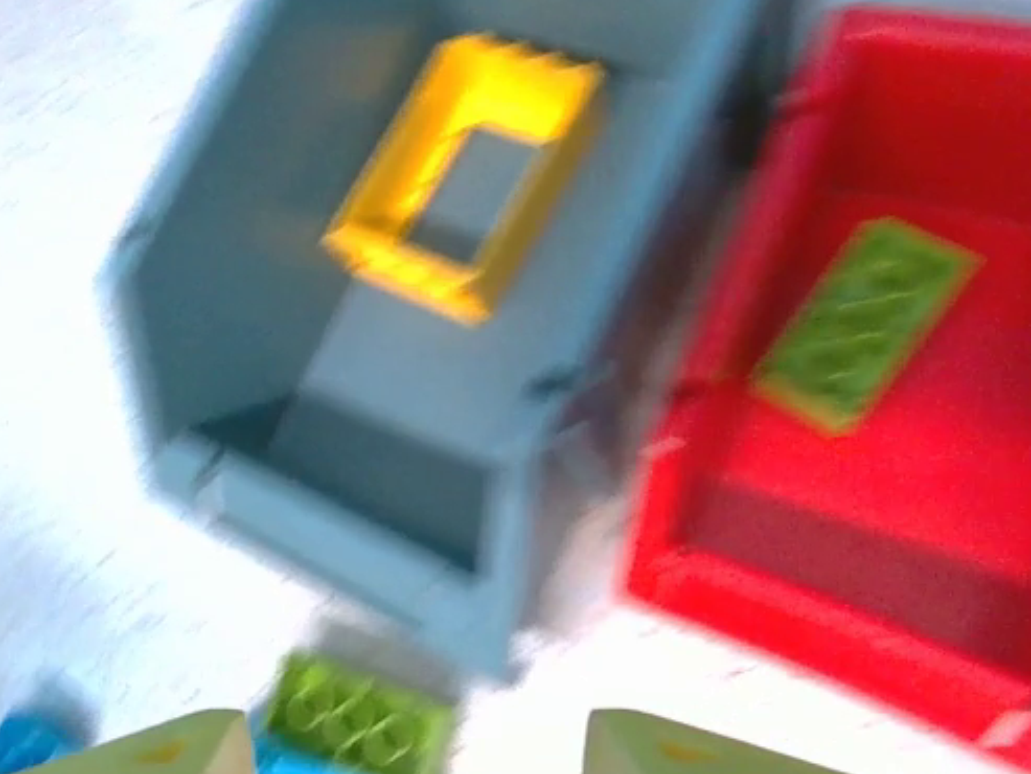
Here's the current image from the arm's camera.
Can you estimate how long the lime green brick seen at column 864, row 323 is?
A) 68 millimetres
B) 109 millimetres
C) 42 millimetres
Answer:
A
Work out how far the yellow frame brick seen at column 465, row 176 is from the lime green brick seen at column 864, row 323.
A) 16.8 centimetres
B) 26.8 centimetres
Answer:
A
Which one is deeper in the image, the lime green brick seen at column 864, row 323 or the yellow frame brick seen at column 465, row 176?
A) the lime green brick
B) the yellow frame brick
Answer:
B
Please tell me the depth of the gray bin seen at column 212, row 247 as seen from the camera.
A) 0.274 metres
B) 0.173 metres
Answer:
A
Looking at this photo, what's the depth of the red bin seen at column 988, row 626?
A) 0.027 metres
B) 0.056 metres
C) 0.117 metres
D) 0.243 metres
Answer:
D
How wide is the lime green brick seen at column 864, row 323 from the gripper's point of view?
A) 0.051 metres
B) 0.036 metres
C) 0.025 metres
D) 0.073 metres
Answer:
B
